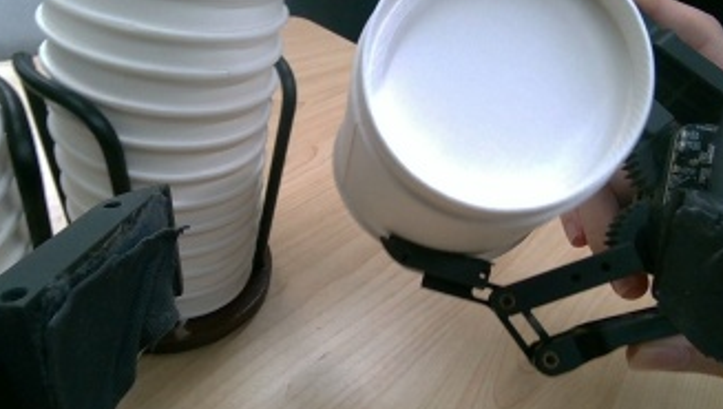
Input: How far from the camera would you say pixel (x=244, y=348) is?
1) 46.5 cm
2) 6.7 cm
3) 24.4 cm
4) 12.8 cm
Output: 3) 24.4 cm
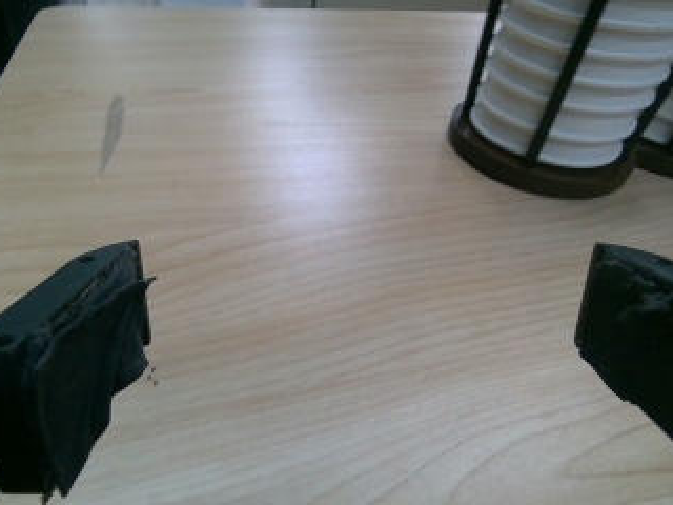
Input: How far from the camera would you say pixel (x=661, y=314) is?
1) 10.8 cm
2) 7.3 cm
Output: 2) 7.3 cm
